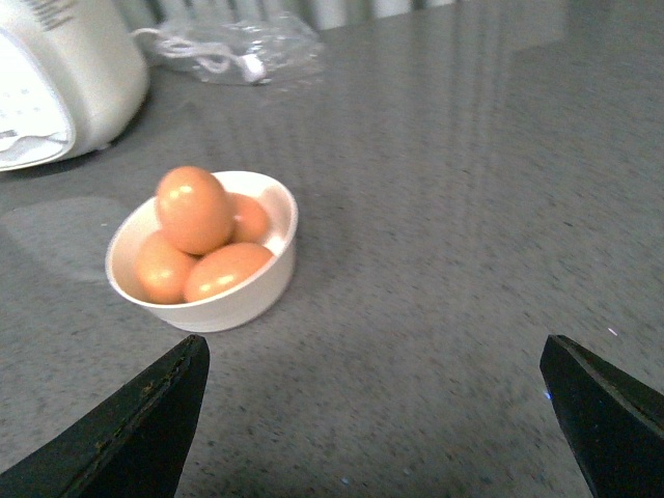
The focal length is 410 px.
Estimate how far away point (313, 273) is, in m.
0.279
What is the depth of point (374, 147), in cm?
37.3
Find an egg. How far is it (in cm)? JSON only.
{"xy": [226, 267], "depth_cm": 23.3}
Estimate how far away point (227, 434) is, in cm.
21.2
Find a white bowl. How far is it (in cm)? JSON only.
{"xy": [231, 308], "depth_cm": 22.9}
